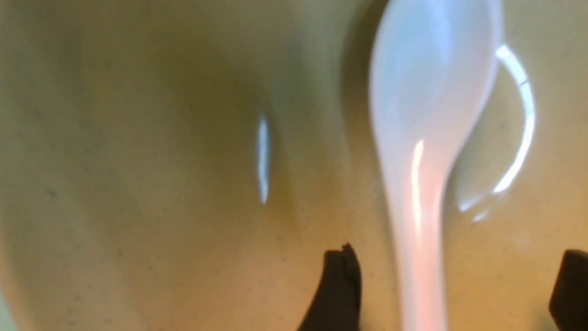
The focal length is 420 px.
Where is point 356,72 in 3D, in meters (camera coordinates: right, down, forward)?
(0.023, -0.034, 0.154)

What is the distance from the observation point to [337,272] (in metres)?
0.10

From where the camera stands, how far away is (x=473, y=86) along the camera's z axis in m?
0.15

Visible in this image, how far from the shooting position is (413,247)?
162mm

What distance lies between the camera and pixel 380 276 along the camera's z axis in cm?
17.3

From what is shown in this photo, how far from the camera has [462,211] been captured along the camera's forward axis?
0.16 meters

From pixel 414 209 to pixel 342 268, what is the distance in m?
0.07

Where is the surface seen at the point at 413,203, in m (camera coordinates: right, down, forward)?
(0.046, 0.014, 0.158)

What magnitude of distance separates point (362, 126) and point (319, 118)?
0.02 metres

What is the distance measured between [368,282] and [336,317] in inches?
3.74

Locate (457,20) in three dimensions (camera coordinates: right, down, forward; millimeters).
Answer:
(56, -49, 143)

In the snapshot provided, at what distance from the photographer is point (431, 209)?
158mm

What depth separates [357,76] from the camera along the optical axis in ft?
0.51

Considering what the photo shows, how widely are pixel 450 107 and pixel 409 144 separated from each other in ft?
0.06

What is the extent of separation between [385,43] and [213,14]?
0.197ft

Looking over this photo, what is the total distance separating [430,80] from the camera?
0.15m

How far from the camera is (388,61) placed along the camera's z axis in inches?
5.82

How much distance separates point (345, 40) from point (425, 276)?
95 millimetres

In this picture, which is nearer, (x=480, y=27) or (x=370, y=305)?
(x=480, y=27)
